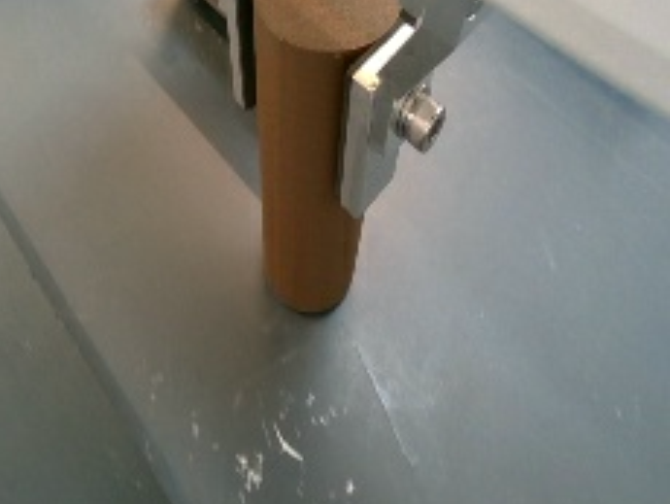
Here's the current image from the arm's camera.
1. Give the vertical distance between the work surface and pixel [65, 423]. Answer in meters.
0.025 m
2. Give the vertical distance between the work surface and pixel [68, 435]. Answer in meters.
0.026 m
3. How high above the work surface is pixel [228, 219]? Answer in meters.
0.000 m
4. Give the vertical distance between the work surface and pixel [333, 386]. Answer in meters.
0.000 m
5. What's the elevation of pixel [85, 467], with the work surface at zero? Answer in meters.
0.025 m
